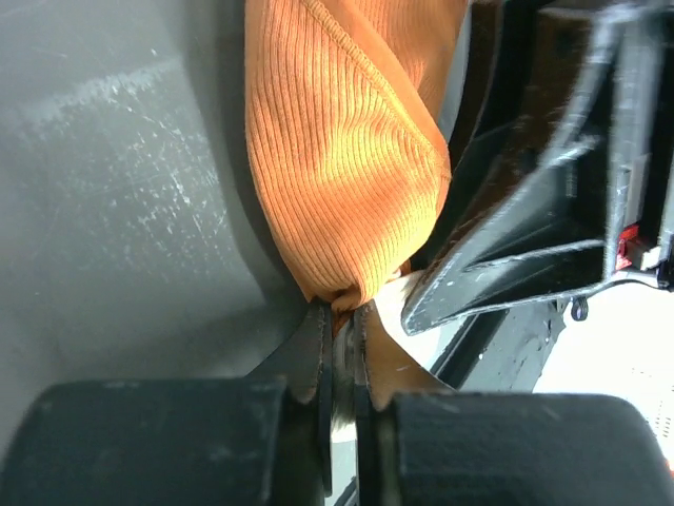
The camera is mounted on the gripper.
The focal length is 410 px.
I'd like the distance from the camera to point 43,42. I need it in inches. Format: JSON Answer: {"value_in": 3.2}
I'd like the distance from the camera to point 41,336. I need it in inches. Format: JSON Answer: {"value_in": 3.5}
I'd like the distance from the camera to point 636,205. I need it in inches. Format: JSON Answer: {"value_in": 5.5}
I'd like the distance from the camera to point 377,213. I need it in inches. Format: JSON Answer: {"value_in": 4.7}
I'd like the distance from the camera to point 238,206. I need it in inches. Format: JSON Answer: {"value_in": 4.8}
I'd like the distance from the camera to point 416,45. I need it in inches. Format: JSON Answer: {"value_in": 5.5}
